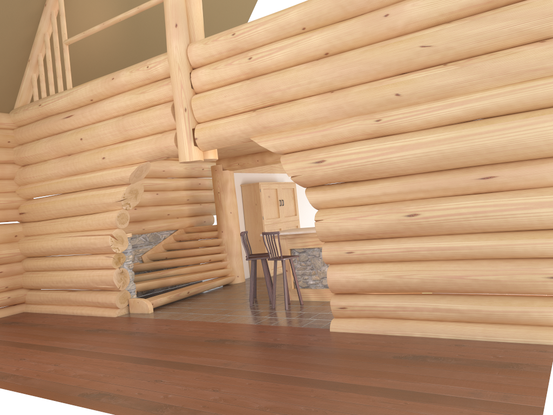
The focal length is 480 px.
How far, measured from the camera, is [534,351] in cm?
483

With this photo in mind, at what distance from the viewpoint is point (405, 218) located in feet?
19.0

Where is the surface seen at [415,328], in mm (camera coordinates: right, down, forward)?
(1676, 1461, 5771)

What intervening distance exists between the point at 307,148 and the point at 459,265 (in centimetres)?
252

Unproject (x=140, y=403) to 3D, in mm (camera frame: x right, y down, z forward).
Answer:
(-1284, 1844, 4510)

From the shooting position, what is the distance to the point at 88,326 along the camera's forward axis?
8.31 m

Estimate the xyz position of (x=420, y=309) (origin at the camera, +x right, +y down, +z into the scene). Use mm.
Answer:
(1745, 1236, 5785)

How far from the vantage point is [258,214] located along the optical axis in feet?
39.8

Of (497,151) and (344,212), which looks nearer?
(497,151)

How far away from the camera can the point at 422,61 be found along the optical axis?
5703mm

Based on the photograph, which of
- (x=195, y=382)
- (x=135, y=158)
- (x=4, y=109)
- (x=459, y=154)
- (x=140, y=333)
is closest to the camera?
(x=195, y=382)

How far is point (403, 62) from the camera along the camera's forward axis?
5797 mm

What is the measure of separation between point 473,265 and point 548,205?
3.33 ft

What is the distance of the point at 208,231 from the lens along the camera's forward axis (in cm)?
1208

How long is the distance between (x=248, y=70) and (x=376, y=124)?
2237mm

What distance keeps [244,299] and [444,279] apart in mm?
4645

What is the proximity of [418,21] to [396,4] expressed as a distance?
0.39 metres

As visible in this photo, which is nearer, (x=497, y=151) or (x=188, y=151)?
(x=497, y=151)

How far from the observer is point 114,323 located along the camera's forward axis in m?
8.32

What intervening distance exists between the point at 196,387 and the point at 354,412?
5.58 ft

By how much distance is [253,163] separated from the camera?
11.2m

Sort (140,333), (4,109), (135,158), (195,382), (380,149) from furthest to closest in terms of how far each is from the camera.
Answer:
(4,109), (135,158), (140,333), (380,149), (195,382)

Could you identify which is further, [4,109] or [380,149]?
[4,109]
